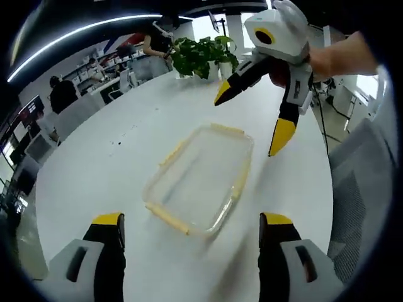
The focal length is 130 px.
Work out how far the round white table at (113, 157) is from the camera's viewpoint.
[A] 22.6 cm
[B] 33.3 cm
B
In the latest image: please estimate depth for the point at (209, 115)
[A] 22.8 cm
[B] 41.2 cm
B
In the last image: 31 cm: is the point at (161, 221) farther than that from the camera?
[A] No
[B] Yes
A
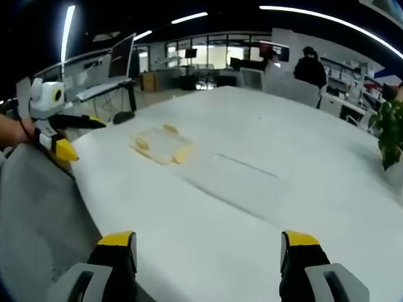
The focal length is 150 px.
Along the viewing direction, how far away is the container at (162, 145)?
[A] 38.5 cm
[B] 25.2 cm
A
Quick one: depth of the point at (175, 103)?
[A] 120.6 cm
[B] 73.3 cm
B
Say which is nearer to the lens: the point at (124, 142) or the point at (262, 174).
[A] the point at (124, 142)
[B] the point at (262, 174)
B
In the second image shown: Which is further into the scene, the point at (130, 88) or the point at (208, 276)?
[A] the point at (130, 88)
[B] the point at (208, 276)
A
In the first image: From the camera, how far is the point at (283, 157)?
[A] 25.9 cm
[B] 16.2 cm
A
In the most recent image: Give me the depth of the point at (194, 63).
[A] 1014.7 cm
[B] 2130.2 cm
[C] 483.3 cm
C
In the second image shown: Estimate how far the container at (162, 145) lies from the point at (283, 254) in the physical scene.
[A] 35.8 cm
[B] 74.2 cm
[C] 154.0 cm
A
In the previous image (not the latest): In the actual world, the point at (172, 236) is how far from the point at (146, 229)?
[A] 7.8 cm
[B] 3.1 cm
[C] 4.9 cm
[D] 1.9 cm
C
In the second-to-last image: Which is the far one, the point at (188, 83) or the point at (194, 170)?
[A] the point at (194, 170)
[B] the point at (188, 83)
B
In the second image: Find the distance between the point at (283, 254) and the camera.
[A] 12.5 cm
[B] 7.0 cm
B
